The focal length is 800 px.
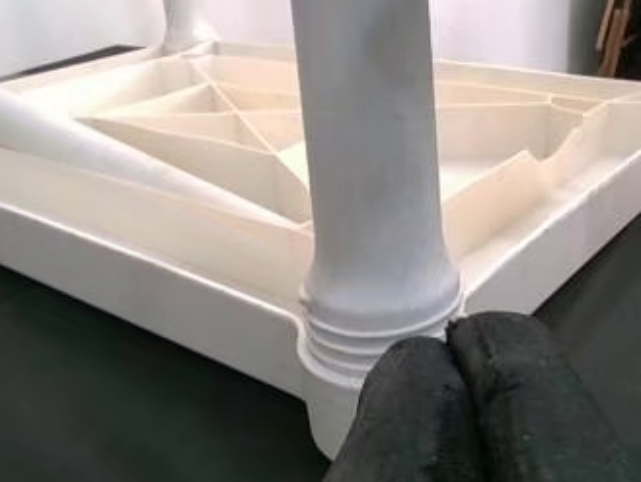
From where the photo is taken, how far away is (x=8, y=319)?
35.1 cm

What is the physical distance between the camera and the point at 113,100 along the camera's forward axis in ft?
1.914

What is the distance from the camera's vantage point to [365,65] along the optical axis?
0.188 m

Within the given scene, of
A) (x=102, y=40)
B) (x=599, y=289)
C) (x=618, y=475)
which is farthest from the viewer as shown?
(x=102, y=40)

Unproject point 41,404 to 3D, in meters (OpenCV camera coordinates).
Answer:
(-0.097, 0.058, 0.287)

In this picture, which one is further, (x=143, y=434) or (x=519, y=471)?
(x=143, y=434)

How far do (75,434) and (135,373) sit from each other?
37 mm

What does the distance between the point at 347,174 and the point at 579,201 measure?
14.6 centimetres

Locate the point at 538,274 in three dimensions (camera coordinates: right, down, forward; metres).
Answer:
(0.083, 0.013, 0.296)

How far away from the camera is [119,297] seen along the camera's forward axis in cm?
31.1

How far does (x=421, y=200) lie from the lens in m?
0.206

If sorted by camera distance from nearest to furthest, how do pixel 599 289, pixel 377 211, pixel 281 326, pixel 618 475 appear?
pixel 618 475 < pixel 377 211 < pixel 281 326 < pixel 599 289

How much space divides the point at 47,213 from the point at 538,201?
9.32 inches

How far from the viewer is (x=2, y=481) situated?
250 millimetres

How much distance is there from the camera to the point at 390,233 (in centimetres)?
20.5

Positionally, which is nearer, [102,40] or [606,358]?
[606,358]

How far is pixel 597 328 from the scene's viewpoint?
0.998 feet

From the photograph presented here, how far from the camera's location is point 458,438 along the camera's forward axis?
6.9 centimetres

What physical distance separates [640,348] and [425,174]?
139 mm

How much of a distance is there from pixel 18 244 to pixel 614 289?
0.843 feet

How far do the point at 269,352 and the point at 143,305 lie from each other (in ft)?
0.217

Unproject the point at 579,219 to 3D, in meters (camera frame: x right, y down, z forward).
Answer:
(0.105, -0.009, 0.315)

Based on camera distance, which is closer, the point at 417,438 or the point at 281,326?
the point at 417,438
